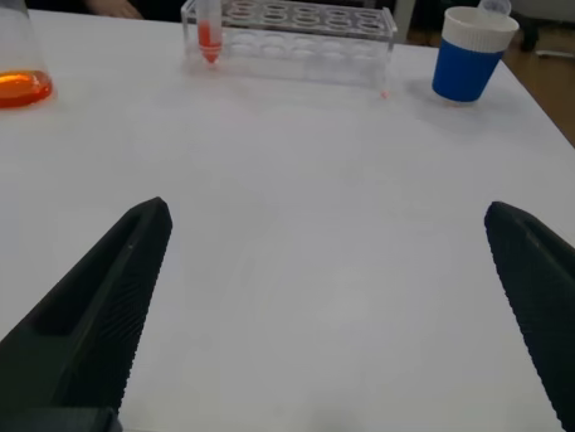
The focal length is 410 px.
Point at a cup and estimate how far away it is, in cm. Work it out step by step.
Position in the image: (478, 37)
Edge pixels: (440, 49), (499, 61)
Apparent size = sqrt((499 - 440)**2 + (61 - 49)**2) = 60 px
Physical size ~ 6.4 cm
Depth = focal length * physical size / apparent size = 410 * 6.4 / 60 = 43.7 cm
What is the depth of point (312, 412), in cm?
21.9
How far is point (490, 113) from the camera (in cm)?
47.9
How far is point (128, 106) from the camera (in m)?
0.43
